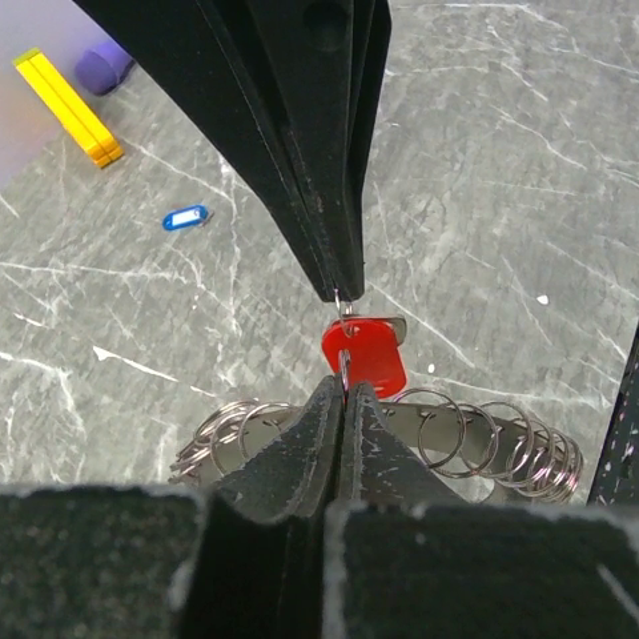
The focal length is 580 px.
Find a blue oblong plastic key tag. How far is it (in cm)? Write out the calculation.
Position in the image: (185, 216)
Endpoints: (163, 223), (208, 211)
Size in pixels = sqrt((208 - 163)^2 + (223 - 211)^2) = 47 px
True size: about 4.8 cm
Distance = focal length * true size / size in pixels = 580 * 4.8 / 47 = 59.2 cm
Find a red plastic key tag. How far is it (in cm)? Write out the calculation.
Position in the image: (368, 357)
Endpoints: (325, 357), (400, 357)
Size in pixels = 400 - 325 = 75 px
True size: about 2.3 cm
Distance = focal length * true size / size in pixels = 580 * 2.3 / 75 = 17.8 cm
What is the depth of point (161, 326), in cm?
52.0
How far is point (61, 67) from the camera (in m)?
0.71
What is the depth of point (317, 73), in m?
0.11
